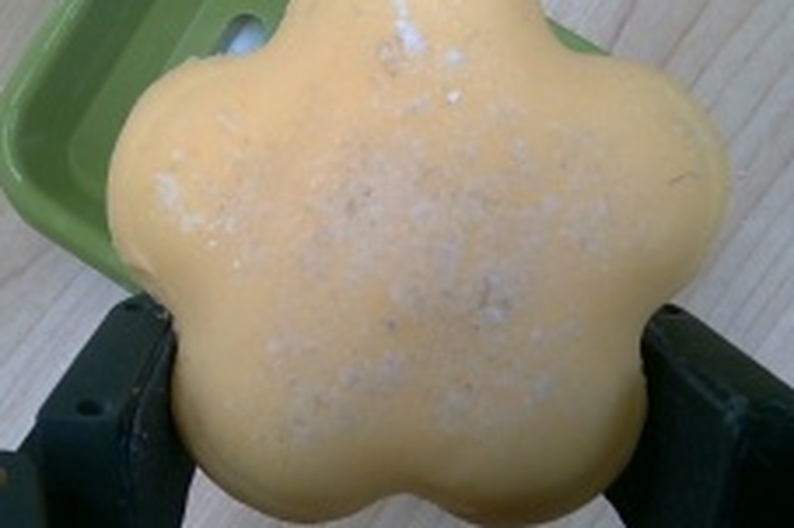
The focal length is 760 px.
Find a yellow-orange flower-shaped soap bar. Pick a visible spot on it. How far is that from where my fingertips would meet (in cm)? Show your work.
Where the fingertips would meet: at (379, 383), depth ~ 11.4 cm
Yellow-orange flower-shaped soap bar: at (421, 190), depth ~ 7.4 cm
Forward = object depth - fingertip depth = 7.4 - 11.4 = -4.0 cm
Right of the fingertips ~ 0.1 cm
Down from the fingertips ~ -2.1 cm
Straight-line distance = sqrt(forward**2 + right**2 + down**2) = sqrt((-4.0)**2 + 0.1**2 + (-2.1)**2) = 4.5 cm
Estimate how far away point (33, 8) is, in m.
0.197
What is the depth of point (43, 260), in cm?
19.8
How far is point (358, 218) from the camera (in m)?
0.075
